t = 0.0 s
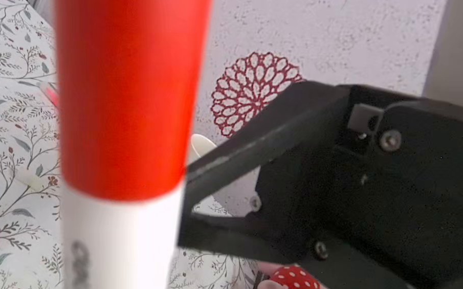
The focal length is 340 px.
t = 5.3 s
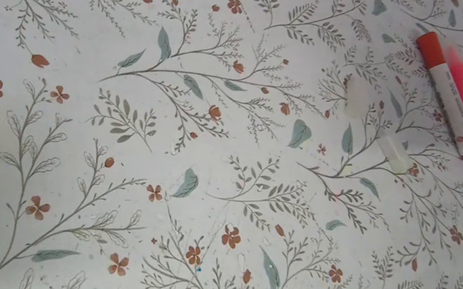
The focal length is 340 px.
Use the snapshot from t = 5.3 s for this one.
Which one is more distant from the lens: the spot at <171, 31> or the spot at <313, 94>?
The spot at <313, 94>.
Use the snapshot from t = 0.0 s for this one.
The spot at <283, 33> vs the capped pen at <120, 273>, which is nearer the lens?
The capped pen at <120, 273>.
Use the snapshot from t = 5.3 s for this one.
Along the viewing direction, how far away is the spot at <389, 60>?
475 mm.
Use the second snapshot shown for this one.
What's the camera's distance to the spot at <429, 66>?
517 mm.
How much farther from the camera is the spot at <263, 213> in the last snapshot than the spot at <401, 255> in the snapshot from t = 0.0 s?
161 mm.
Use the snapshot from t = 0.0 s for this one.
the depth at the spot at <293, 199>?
142 mm.
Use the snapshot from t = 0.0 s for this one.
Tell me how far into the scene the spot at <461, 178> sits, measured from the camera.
119 mm.
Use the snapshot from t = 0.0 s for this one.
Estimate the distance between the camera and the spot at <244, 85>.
701 mm.
